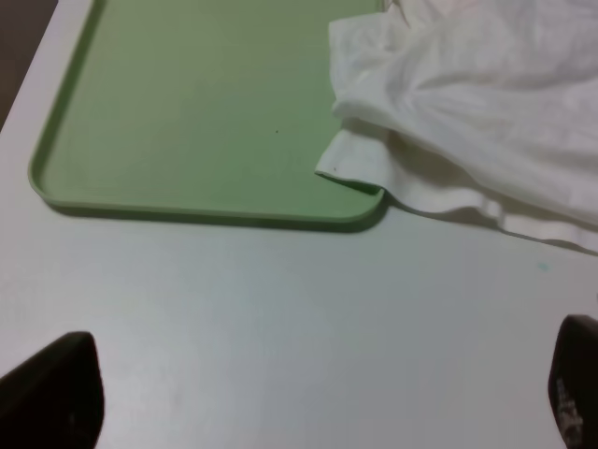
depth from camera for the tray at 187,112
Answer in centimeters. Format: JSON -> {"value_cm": 45.0}
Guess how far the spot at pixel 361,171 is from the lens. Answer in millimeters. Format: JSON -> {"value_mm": 413}
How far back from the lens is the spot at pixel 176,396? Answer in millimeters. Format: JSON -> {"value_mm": 335}
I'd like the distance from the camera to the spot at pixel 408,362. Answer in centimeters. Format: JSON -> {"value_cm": 34.5}
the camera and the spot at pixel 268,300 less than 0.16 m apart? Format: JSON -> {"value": false}
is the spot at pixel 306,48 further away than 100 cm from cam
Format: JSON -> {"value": false}
